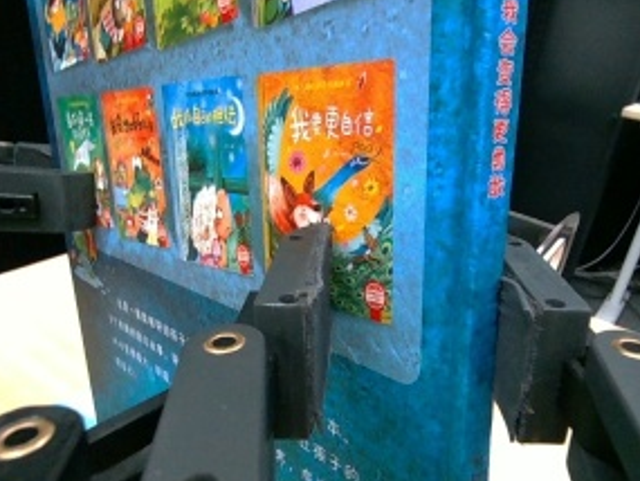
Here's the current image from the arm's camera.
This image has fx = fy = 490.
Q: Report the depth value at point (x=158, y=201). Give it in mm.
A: 177mm
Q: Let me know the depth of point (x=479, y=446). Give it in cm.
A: 8.7cm
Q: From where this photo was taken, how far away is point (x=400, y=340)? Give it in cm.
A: 8.9cm
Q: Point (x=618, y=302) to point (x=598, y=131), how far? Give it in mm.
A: 618mm
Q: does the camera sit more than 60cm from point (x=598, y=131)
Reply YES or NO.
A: YES
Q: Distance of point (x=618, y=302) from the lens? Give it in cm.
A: 164.6cm
